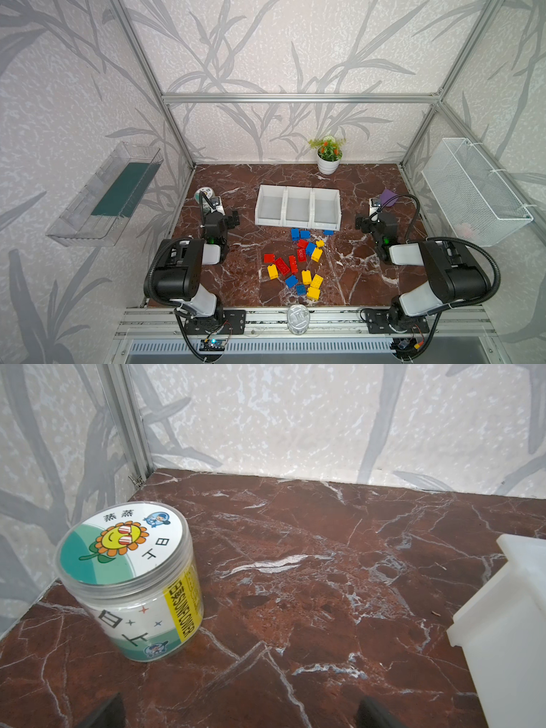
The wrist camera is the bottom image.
Where does the sunflower-label jar at pixel (127, 578) sit, left or right, with respect to the gripper?
left
what's the forward distance to the sunflower-label jar at pixel (127, 578) from the fingertips along the tool axis
6.0 cm
